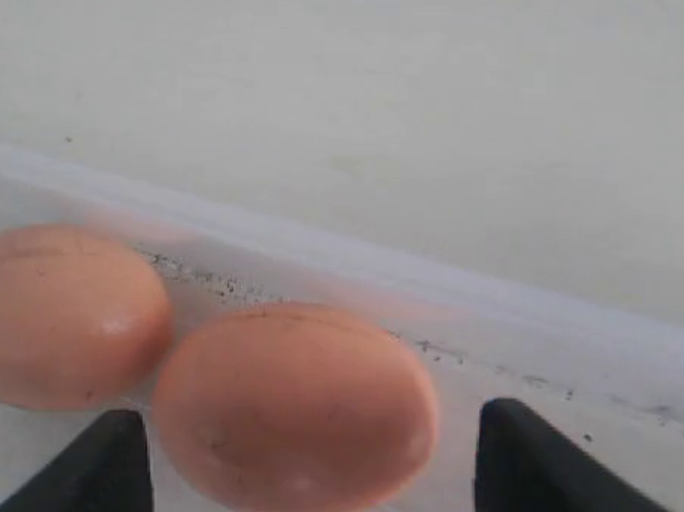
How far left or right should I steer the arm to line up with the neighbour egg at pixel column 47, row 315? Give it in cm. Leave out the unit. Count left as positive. 5.4
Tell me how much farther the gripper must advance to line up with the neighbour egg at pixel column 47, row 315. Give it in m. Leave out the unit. 0.042
